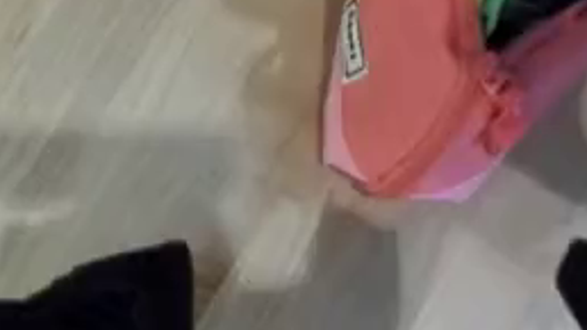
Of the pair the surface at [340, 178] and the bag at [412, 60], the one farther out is the surface at [340, 178].
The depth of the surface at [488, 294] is 42.7 centimetres.
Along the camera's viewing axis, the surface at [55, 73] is 38.2 centimetres out.
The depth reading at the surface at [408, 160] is 35.7 centimetres.
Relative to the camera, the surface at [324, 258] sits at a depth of 40.7 centimetres.
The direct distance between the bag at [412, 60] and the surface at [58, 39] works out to 16.3 centimetres.
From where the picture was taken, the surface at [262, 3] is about 41.0 centimetres away.
